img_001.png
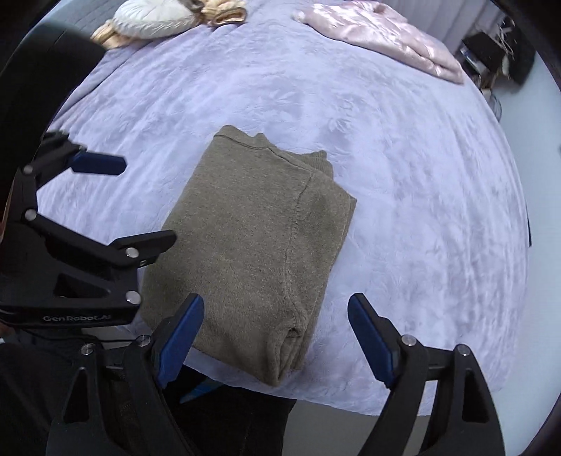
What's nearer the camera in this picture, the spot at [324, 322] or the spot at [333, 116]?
spot at [324, 322]
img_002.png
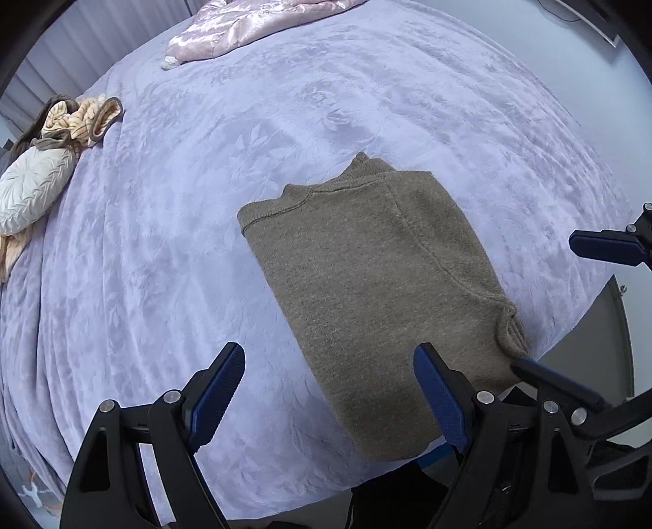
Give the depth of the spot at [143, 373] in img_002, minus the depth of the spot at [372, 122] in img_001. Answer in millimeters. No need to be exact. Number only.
-85
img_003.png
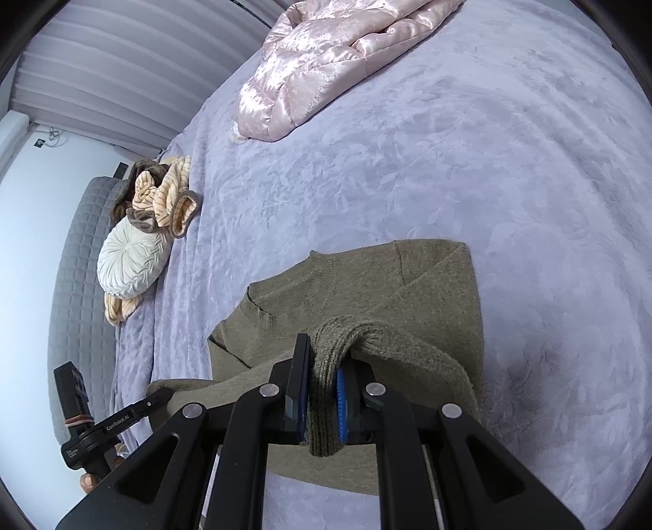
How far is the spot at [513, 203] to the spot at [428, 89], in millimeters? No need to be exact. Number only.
201
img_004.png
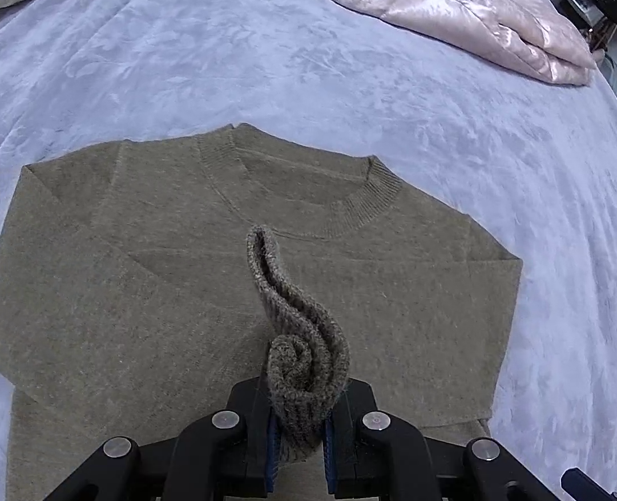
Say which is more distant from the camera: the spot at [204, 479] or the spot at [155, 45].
spot at [155, 45]
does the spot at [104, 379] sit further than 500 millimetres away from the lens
No
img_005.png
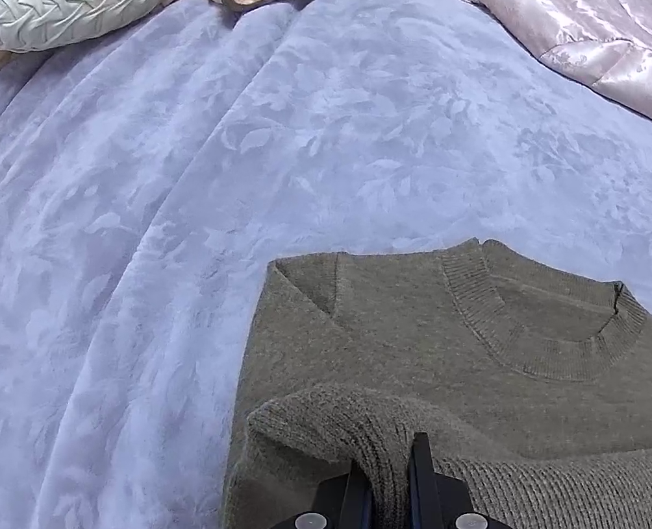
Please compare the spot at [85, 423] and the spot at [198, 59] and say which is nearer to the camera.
spot at [85, 423]
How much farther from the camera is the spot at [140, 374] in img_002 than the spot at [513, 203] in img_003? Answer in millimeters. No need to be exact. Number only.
62
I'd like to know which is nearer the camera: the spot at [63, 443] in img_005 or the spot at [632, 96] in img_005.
spot at [63, 443] in img_005
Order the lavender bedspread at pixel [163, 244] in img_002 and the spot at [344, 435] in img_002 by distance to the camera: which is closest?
spot at [344, 435] in img_002
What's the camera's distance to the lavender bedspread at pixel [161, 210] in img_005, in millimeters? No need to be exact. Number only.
292
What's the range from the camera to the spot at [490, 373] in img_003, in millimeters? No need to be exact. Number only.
169
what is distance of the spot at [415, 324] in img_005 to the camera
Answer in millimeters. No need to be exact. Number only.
261
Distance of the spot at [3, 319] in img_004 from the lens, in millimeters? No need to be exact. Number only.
190
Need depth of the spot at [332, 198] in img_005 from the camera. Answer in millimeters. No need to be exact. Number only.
302
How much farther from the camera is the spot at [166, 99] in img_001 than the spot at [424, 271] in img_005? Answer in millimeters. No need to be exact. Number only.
83
